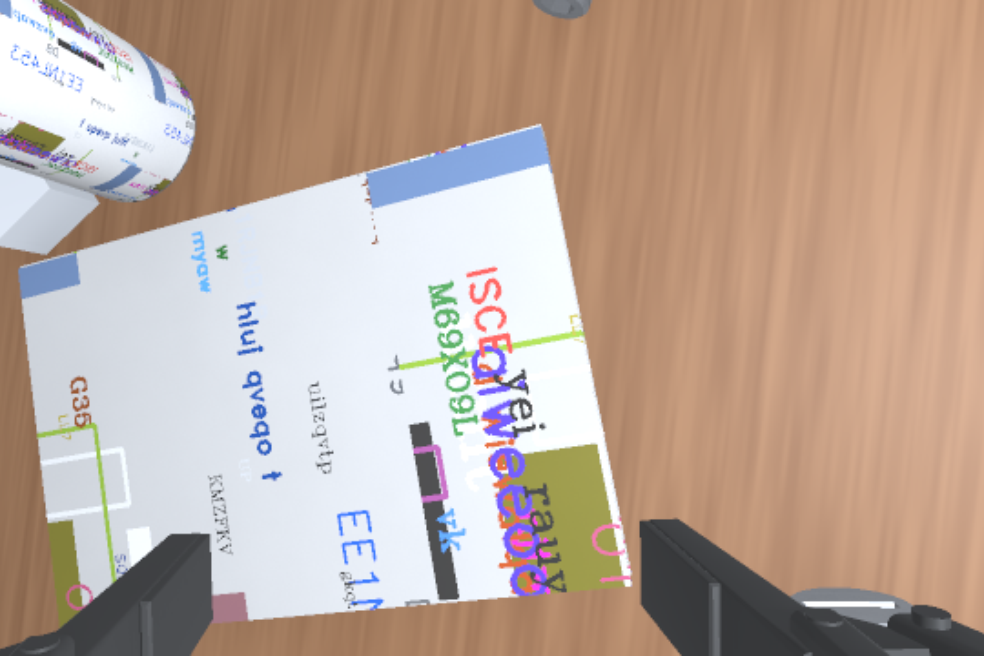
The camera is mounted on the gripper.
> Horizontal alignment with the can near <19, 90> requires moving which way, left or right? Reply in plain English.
With respect to the fingers, the can near <19, 90> is located on the left.
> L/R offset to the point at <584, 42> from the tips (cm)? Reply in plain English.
The sideways correction needed to align the end effector with the point at <584, 42> is 5.1 centimeters to the right.
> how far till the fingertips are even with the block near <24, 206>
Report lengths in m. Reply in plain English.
Looking down the gripper's axis, the fingertips are behind the block near <24, 206> by 0.103 meters.
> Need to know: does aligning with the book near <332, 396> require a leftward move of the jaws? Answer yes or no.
Yes
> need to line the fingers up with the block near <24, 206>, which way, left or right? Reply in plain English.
The block near <24, 206> lies to the gripper's left.
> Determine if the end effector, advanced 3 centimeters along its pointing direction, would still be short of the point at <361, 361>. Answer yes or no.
Yes
